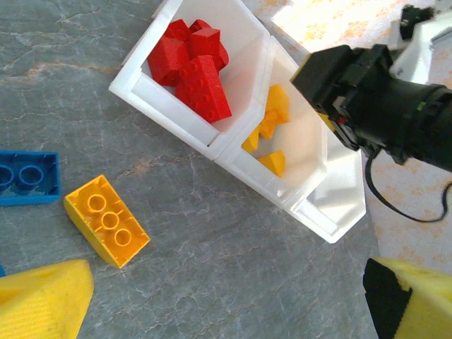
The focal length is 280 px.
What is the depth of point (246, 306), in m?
0.30
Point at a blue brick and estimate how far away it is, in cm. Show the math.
Location: (27, 176)
Edge pixels: (30, 151), (30, 204)
Size in pixels = 204 - 151 = 53 px
Real size ~ 3.5 cm
Distance = focal length * real size / size in pixels = 280 * 3.5 / 53 = 18.5 cm
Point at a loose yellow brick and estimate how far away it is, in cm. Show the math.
Location: (106, 220)
Edge pixels: (80, 187), (132, 258)
Size in pixels = sqrt((132 - 80)**2 + (258 - 187)**2) = 88 px
Real size ~ 6.4 cm
Distance = focal length * real size / size in pixels = 280 * 6.4 / 88 = 20.4 cm
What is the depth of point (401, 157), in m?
0.22
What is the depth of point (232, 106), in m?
0.30
